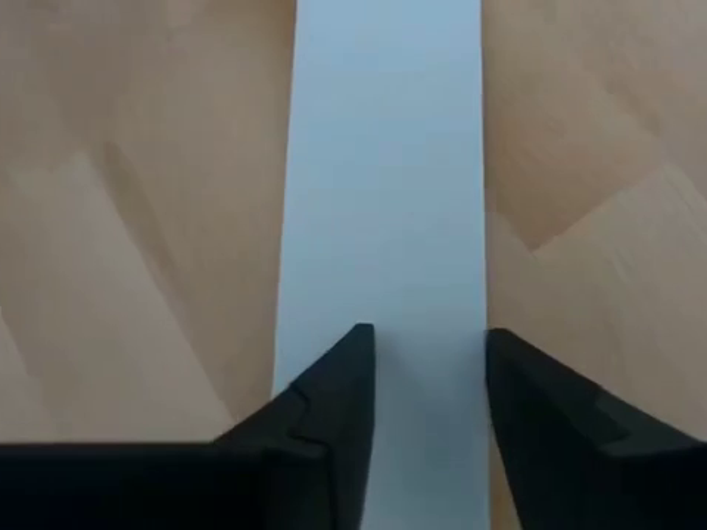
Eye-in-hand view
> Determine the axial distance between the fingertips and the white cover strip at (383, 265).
0.5 inches
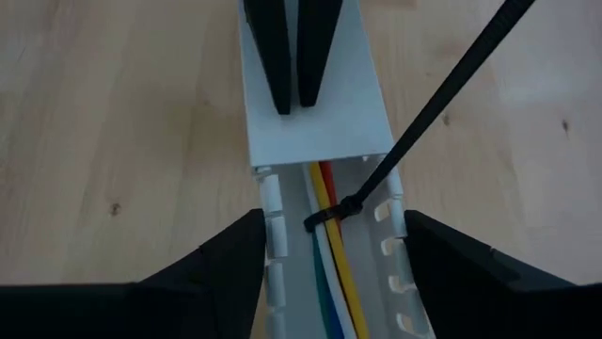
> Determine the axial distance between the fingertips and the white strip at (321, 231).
0.4 inches
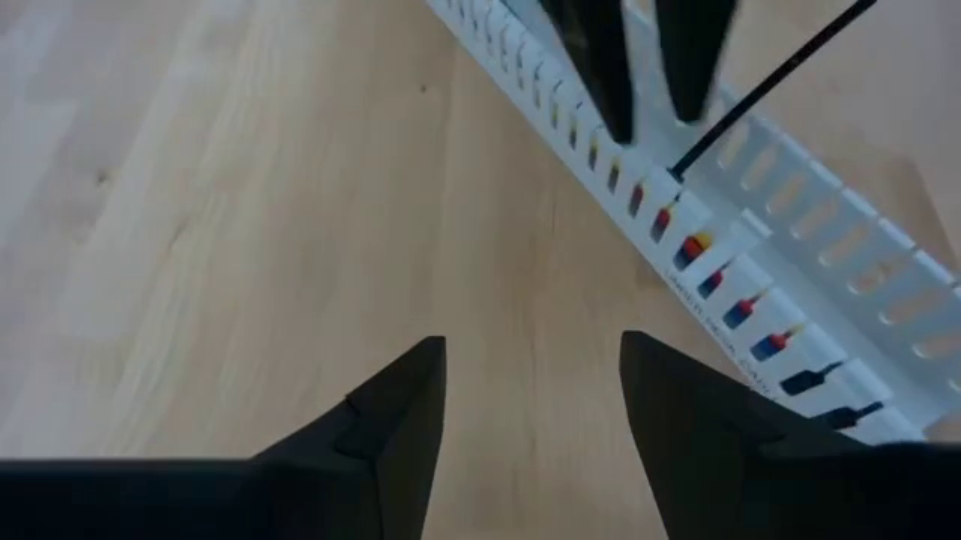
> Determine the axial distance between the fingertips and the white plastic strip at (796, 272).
3.7 inches
